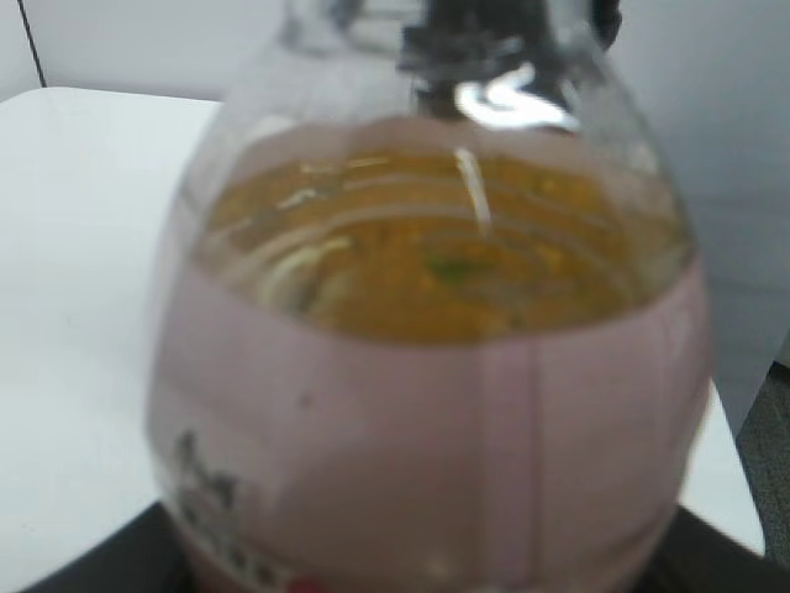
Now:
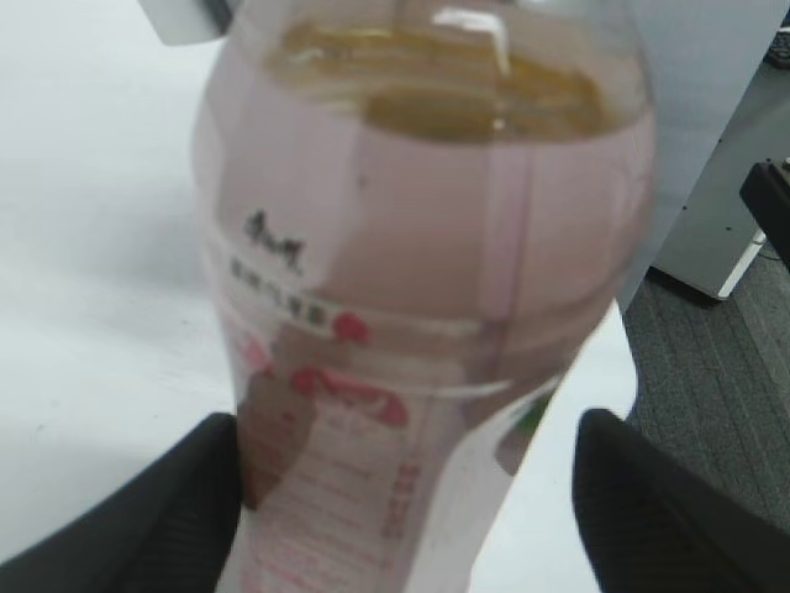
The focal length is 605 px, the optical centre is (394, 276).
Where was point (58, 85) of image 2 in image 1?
[138, 201]
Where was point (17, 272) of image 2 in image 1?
[68, 395]
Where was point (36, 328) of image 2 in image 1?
[75, 459]
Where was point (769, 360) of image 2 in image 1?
out of view
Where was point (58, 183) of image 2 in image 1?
[123, 299]
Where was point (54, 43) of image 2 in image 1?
[141, 161]
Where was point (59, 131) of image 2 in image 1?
[132, 246]
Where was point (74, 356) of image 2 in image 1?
[108, 493]
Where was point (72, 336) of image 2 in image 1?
[109, 470]
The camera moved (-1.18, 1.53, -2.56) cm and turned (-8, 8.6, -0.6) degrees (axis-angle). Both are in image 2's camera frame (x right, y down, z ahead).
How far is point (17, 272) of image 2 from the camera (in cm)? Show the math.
Match in image 1: (68, 395)
Lens distortion: small
Without the rotation = (68, 395) rotated by (8, -8.6, 0.6) degrees = (-54, 312)
Parallax in x = -54 - 17 = -71 px
Pixels from centre = -54 - 394 = -448 px
Depth = (focal length * move right - pixels from centre * move ahead) / parallax = (605 * (-1.18) - (-448) * (-2.56)) / (-71) = (-713.9 - 1146.88) / (-71) = -1860.78 / (-71) = 26.2 cm
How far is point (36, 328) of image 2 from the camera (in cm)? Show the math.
Match in image 1: (75, 459)
Lens distortion: small
Without the rotation = (75, 459) rotated by (8, -8.6, 0.6) degrees = (-40, 379)
Parallax in x = -40 - 36 = -76 px
Pixels from centre = -40 - 394 = -434 px
Depth = (focal length * move right - pixels from centre * move ahead) / parallax = (605 * (-1.18) - (-434) * (-2.56)) / (-76) = (-713.9 - 1111.04) / (-76) = -1824.94 / (-76) = 24.0 cm
